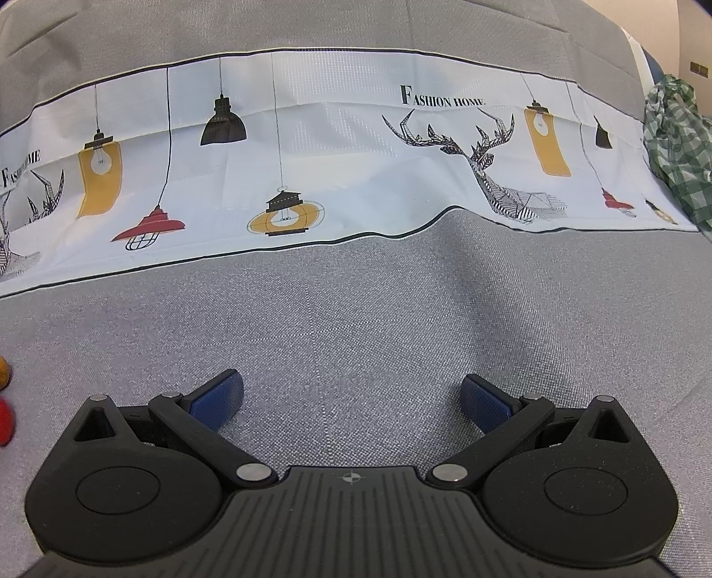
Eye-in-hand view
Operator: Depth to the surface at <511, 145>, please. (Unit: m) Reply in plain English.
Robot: Maybe 0.385 m.
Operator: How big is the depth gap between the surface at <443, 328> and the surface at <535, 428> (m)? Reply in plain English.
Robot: 0.109 m.
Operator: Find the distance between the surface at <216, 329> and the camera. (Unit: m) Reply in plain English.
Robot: About 0.181 m from the camera.
